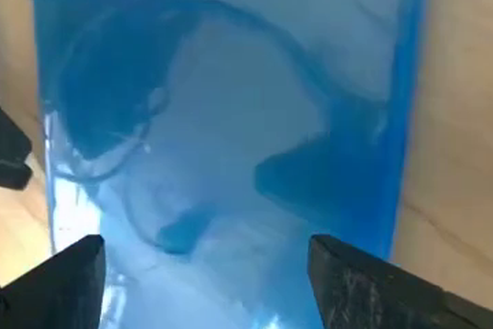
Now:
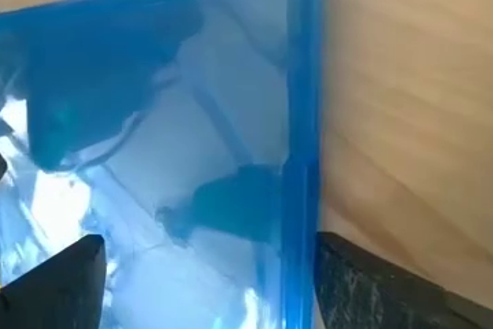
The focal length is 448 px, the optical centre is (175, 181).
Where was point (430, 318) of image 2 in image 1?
on the gripper
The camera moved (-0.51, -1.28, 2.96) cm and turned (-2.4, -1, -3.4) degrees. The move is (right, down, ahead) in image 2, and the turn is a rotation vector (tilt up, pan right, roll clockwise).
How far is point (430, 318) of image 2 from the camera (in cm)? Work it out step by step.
In image 1: it moves with the camera, so can't triangulate
Depth ≈ 6.9 cm
